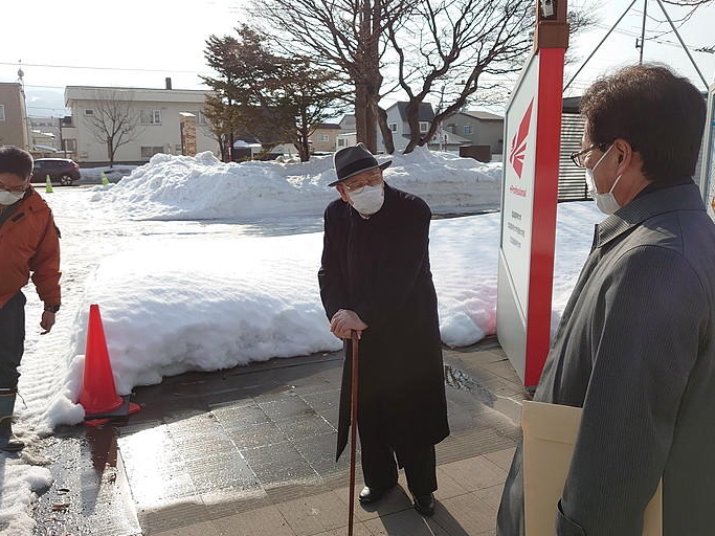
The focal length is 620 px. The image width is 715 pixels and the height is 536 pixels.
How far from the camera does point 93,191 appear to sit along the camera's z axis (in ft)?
83.1

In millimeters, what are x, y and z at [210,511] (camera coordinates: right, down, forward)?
(-798, 1325, 3357)

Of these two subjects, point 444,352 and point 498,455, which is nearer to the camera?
point 498,455

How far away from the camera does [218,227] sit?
16638mm

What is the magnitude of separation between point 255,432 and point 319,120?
2350 cm

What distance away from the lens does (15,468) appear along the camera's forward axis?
3.74m

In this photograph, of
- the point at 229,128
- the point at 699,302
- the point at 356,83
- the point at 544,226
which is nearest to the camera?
the point at 699,302

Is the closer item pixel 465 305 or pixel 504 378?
pixel 504 378

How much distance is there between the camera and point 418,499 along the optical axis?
3.34 meters

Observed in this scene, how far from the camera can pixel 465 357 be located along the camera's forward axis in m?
5.92

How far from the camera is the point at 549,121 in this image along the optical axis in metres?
4.51

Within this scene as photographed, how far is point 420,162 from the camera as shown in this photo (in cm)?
2360

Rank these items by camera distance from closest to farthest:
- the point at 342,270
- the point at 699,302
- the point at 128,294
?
the point at 699,302 < the point at 342,270 < the point at 128,294

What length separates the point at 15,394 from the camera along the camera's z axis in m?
4.08

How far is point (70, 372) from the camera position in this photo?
4814 millimetres

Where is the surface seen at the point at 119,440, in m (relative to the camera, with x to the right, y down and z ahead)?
(-1.63, 1.18, 4.23)

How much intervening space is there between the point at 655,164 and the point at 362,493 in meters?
2.56

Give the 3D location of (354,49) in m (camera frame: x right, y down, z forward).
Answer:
(-0.11, -7.39, 21.17)

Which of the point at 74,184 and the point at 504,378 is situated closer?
the point at 504,378

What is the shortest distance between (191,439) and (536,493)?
10.4 feet

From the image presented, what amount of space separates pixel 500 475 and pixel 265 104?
23549 mm

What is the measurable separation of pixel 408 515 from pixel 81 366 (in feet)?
9.60

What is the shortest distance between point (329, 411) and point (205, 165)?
20052 mm
